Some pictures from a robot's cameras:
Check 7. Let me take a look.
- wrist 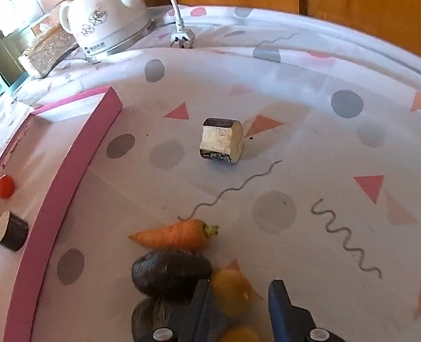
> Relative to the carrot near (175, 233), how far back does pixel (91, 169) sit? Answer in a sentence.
The front-to-back separation from the carrot near (175, 233) back to pixel (91, 169) is 7.4cm.
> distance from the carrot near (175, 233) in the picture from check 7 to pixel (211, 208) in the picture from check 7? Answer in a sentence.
The real-world distance between the carrot near (175, 233) in the picture from check 7 and pixel (211, 208) in the picture from check 7 is approximately 3.6cm.
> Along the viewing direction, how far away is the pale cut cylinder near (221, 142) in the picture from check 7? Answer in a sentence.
The depth of the pale cut cylinder near (221, 142) in the picture from check 7 is 18.0cm.
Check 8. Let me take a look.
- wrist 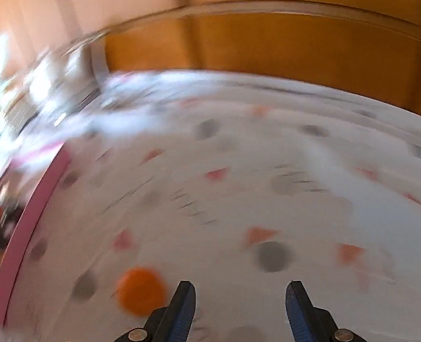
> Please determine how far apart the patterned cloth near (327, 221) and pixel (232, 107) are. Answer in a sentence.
Pixel (232, 107) lies at a distance from the patterned cloth near (327, 221) of about 19.7cm.
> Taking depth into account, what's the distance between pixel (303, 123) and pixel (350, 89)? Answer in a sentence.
Pixel (303, 123) and pixel (350, 89) sit about 13.8cm from each other.
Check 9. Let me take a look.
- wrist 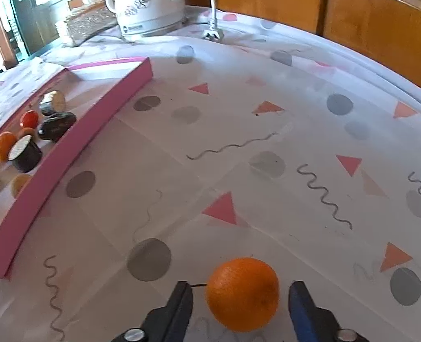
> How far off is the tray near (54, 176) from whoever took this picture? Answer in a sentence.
The distance between the lens and the tray near (54, 176) is 20.3cm.
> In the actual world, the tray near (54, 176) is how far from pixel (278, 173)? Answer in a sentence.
The straight-line distance between the tray near (54, 176) and pixel (278, 173) is 20.3cm.
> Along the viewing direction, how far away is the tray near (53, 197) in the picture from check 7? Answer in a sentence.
The distance from the camera to the tray near (53, 197) in the picture from check 7 comes out to 18.7cm.
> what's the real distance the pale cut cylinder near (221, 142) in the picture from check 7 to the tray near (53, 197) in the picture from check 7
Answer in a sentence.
The distance from the pale cut cylinder near (221, 142) in the picture from check 7 to the tray near (53, 197) in the picture from check 7 is 14.9cm.
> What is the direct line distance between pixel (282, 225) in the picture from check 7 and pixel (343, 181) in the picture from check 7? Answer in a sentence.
The estimated distance from pixel (343, 181) in the picture from check 7 to pixel (282, 225) in the picture from check 7 is 6.0cm.
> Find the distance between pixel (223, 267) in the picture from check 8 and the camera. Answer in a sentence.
Pixel (223, 267) in the picture from check 8 appears at a camera distance of 20.5cm.
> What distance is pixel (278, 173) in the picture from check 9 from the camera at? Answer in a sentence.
Pixel (278, 173) in the picture from check 9 has a depth from the camera of 20.2cm.
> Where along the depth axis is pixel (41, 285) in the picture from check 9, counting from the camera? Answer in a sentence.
The estimated depth of pixel (41, 285) in the picture from check 9 from the camera is 14.7cm.
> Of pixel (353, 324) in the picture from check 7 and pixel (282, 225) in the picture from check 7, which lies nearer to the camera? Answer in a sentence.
Of pixel (353, 324) in the picture from check 7 and pixel (282, 225) in the picture from check 7, the one in front from the camera's view is pixel (353, 324) in the picture from check 7.
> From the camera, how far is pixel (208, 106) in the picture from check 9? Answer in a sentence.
Pixel (208, 106) in the picture from check 9 sits 26.7cm from the camera.
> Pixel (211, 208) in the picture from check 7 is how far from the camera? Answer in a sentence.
From where the picture was taken, pixel (211, 208) in the picture from check 7 is about 17.8cm away.
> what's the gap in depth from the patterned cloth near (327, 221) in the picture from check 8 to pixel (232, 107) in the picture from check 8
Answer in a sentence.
Along the depth axis, pixel (232, 107) in the picture from check 8 lies beyond the patterned cloth near (327, 221) in the picture from check 8 by 11.7cm.
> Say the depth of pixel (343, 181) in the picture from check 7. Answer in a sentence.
Along the camera's viewing axis, pixel (343, 181) in the picture from check 7 is 16.9cm out.
